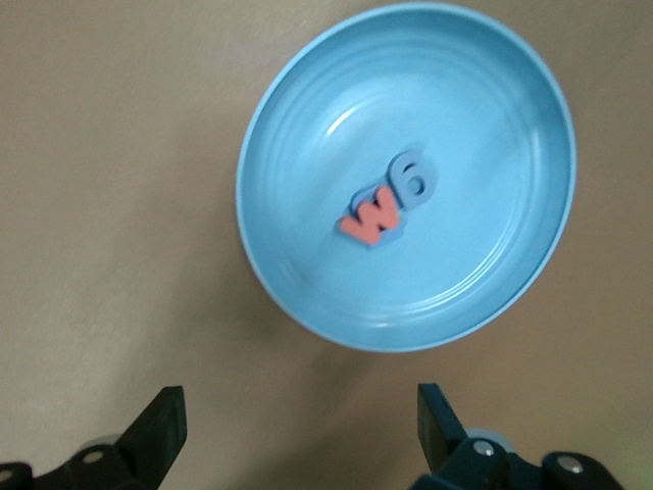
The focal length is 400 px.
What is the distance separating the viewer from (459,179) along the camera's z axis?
0.245m

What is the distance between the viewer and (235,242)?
0.799 feet

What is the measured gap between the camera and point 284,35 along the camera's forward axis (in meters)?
0.212

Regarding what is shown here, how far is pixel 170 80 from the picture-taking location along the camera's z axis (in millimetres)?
212

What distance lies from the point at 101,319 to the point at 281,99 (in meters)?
0.176

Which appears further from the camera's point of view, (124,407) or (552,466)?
(124,407)

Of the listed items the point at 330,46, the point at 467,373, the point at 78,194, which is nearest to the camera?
the point at 330,46

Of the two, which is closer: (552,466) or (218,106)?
(552,466)

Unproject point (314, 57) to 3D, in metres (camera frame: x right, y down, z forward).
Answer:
(-0.007, -0.097, 0.201)

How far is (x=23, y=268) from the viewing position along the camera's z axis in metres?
0.233

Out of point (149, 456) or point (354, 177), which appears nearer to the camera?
point (149, 456)

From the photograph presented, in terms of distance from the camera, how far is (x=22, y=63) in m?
0.202

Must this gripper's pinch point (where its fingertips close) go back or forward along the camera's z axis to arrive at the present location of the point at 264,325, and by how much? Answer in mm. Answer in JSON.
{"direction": "forward", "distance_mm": 99}

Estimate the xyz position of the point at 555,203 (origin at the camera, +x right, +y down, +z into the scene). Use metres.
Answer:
(0.139, -0.026, 0.240)

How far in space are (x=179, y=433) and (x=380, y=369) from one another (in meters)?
0.171

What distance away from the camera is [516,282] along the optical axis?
25.3 cm

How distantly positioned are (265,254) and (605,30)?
240mm

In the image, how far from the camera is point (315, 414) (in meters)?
0.290

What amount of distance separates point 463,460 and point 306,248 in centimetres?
16.2

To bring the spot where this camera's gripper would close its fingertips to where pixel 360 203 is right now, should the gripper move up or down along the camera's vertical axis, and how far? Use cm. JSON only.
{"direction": "up", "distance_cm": 8.5}

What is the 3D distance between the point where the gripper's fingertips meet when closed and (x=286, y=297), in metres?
0.079

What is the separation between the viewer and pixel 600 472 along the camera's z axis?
0.093 metres

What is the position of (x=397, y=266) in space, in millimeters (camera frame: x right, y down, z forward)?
(45, 13, 257)

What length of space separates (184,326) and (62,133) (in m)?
0.132

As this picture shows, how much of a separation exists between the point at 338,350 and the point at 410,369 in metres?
0.057

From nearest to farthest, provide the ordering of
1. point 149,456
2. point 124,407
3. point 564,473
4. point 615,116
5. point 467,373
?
point 564,473 < point 149,456 < point 615,116 < point 124,407 < point 467,373

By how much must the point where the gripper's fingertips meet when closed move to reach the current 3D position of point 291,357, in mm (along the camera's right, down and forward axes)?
(-15, 17, 109)
